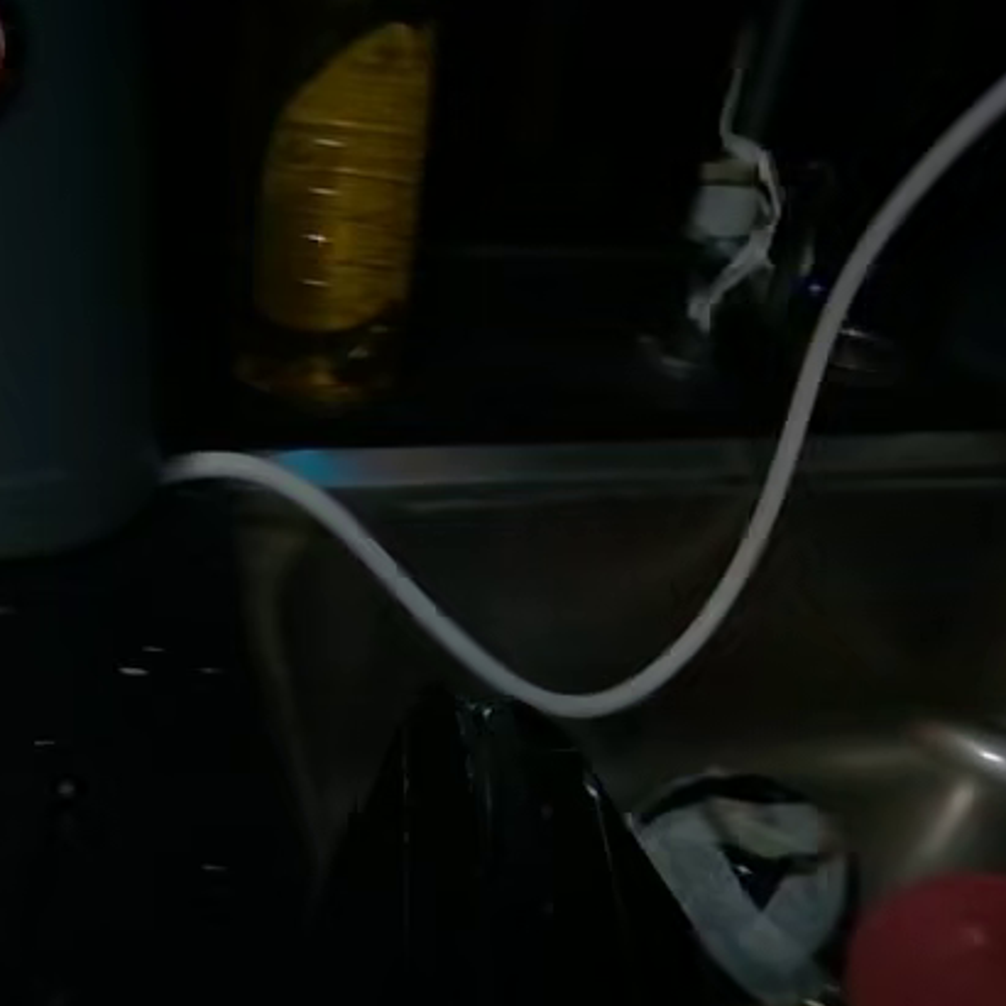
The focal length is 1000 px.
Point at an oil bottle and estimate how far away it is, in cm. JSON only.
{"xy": [339, 62], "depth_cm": 41.1}
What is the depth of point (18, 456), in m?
0.31
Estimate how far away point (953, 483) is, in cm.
52.3
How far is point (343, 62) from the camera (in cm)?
41.1
